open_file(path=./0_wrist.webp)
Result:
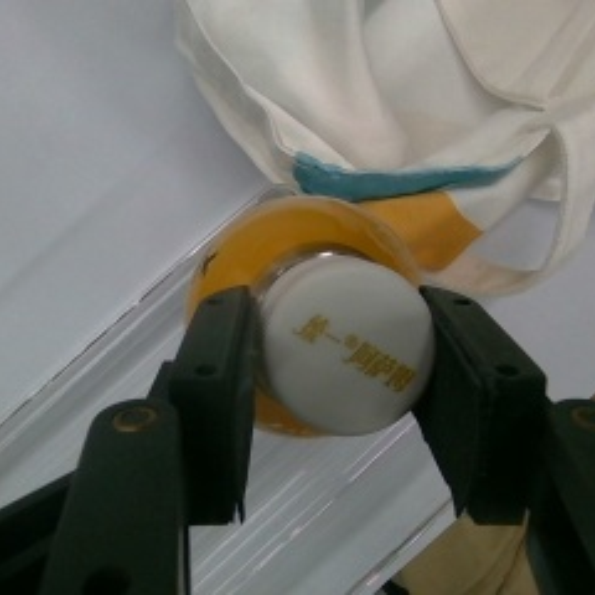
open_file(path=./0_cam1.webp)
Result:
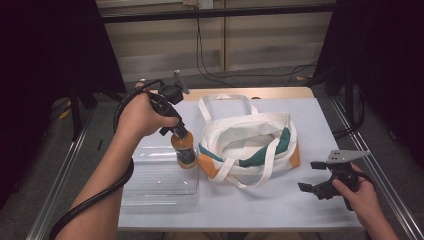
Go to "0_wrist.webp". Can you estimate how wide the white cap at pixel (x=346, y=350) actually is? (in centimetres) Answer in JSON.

{"estimate_cm": 2.9}

